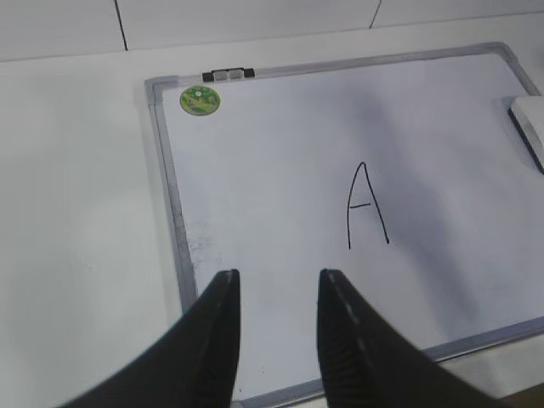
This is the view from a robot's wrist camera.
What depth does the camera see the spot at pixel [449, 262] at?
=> about 506 mm
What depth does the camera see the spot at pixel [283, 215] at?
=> about 510 mm
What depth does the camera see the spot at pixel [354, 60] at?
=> about 652 mm
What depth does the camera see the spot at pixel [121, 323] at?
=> about 431 mm
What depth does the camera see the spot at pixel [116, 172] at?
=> about 516 mm
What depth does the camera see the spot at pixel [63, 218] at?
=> about 479 mm
